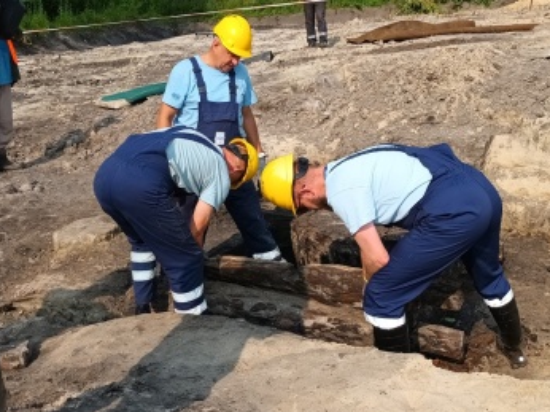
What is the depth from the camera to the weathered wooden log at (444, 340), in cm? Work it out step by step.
Edges: (417, 335), (465, 347)
Real span across the view ≈ 25.7 cm
Apparent span = sqrt((465 - 417)^2 + (347 - 335)^2) = 49 px
Focal length ≈ 770 px
Distance from the camera = focal length * real span / apparent span = 770 * 25.7 / 49 = 403.9 cm
